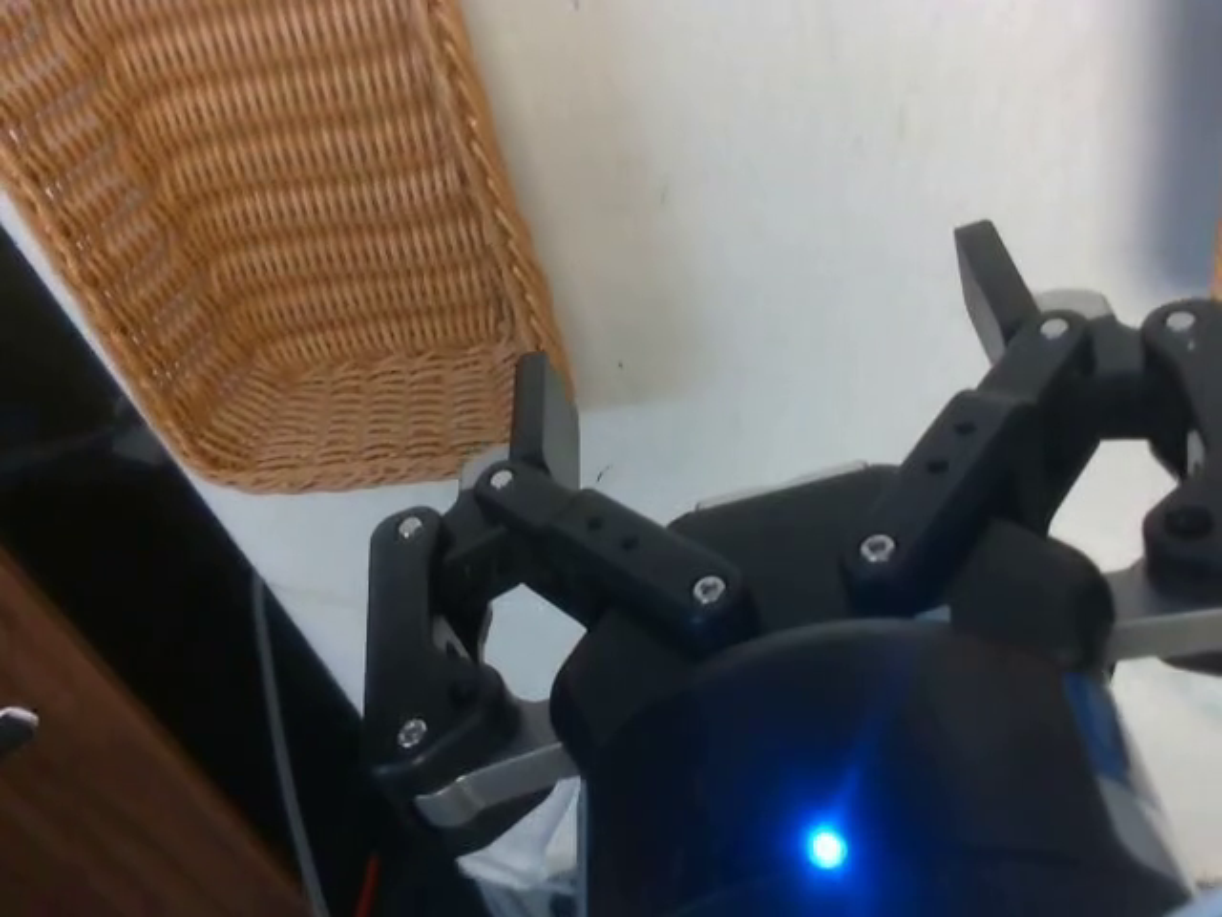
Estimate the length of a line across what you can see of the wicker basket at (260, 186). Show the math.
Real size ≈ 20.1 cm
Opposite edges: (44, 245), (529, 245)
Size in pixels = 529 − 44 = 485 px
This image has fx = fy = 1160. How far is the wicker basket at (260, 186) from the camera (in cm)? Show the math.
Depth = focal length × real size ÷ size in pixels = 1160 × 20.1 ÷ 485 = 48.1 cm
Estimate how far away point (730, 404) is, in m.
0.574
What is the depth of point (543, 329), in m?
0.471
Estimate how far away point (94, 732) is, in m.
0.913
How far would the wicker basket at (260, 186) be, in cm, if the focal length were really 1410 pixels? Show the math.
Depth = focal length × real size ÷ size in pixels = 1410 × 20.1 ÷ 485 = 58.4 cm
